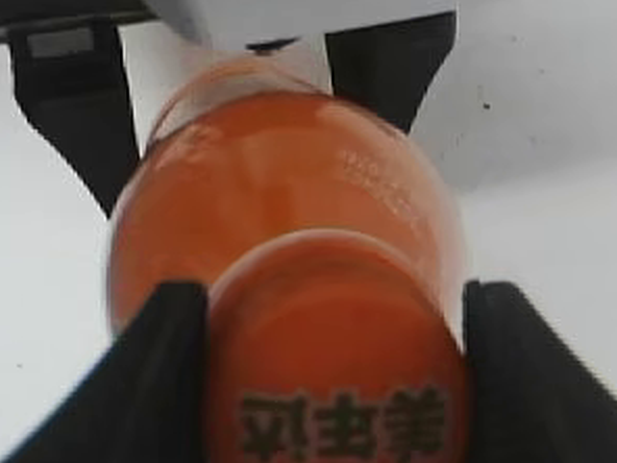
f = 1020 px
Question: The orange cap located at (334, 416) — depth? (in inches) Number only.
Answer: 4.5

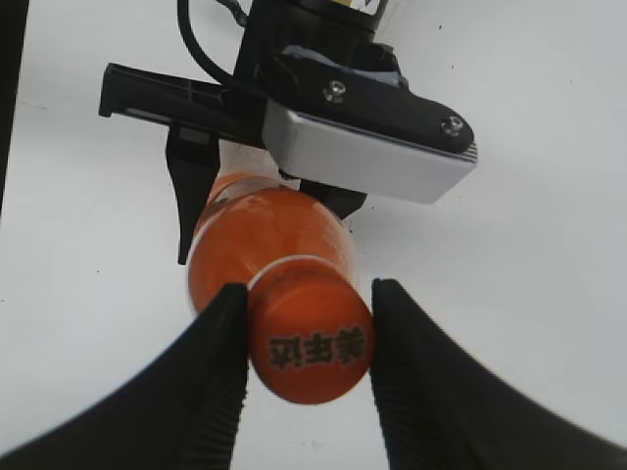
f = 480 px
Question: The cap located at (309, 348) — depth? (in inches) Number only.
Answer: 4.7

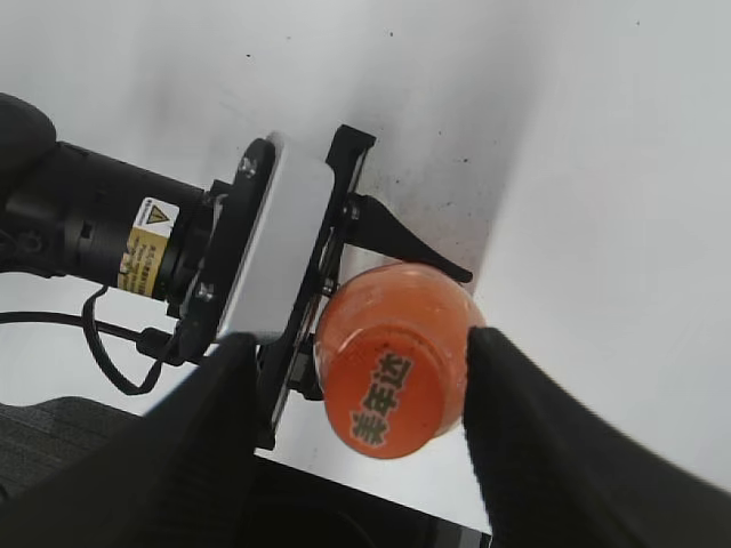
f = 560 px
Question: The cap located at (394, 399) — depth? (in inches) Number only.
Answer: 6.1

